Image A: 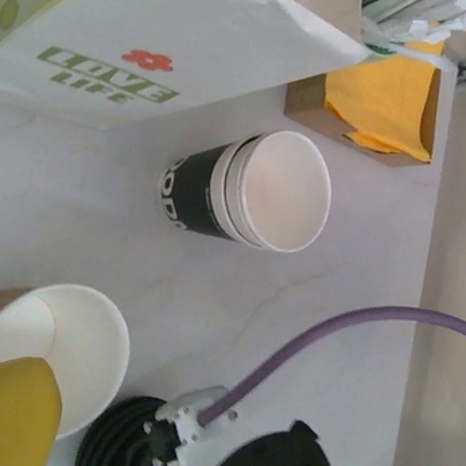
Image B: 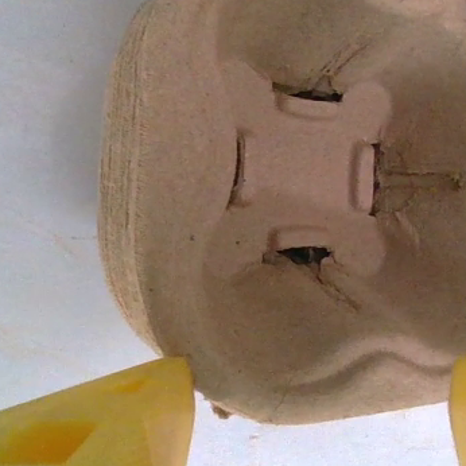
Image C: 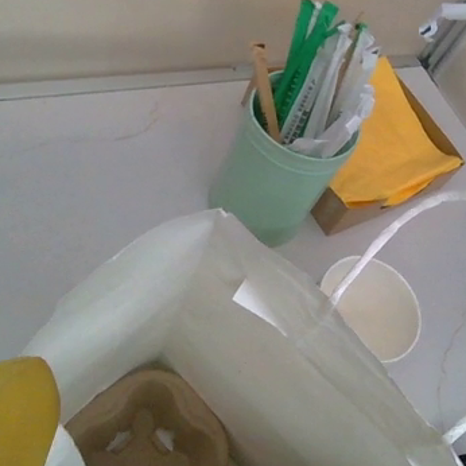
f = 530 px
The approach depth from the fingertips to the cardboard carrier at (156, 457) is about two hundred seven millimetres.
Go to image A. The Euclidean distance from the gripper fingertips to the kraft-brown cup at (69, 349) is three hundred thirty-four millimetres.
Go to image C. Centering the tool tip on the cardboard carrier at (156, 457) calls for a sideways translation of one hundred twenty-three millimetres left.
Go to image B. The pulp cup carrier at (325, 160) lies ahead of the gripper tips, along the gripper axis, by seventy millimetres.
